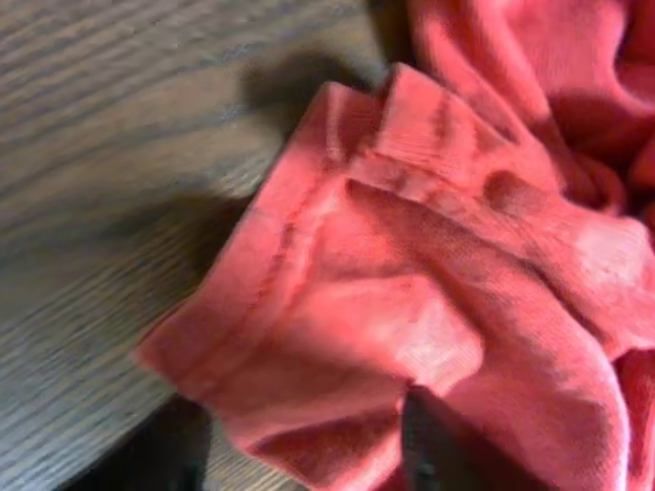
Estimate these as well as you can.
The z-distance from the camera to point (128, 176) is 8.6 centimeters.
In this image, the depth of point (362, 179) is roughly 8.8 centimeters.
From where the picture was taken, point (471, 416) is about 10.3 centimeters away.
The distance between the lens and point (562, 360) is 9.3 centimeters.
